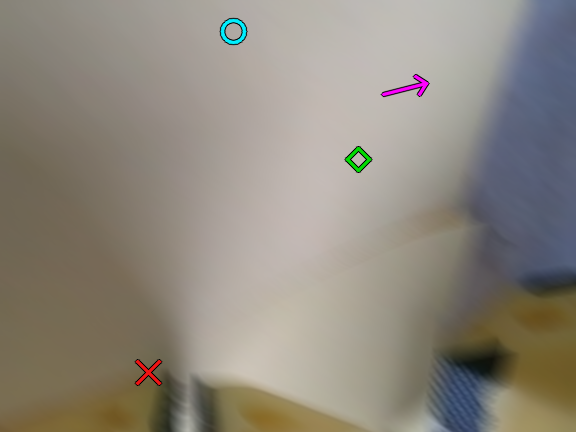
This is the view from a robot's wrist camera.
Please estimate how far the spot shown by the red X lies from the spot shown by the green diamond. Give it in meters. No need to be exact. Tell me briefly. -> That's roughly 0.04 m.
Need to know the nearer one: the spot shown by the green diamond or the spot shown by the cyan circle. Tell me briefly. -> Pretty sure it's the spot shown by the cyan circle.
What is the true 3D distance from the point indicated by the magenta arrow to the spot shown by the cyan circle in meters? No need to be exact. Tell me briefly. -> Looks like 0.05 m.
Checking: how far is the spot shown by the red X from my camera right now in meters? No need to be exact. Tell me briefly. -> It's roughly 0.09 m from the lens.
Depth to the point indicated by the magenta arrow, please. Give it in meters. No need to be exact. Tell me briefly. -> 0.11 m.
